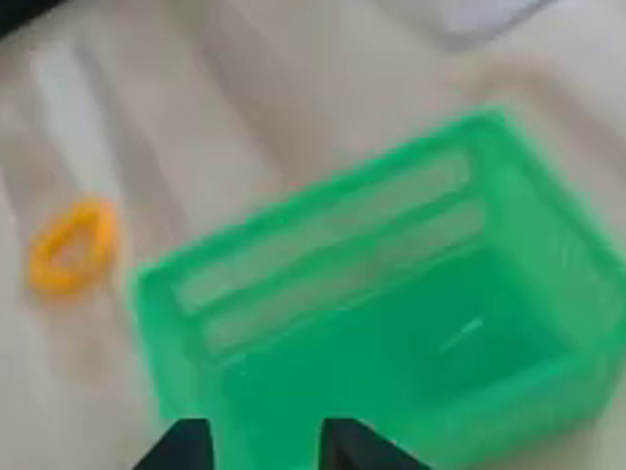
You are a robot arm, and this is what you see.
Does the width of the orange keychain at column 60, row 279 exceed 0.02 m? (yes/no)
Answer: Yes.
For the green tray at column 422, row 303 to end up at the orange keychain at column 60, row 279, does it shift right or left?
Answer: left
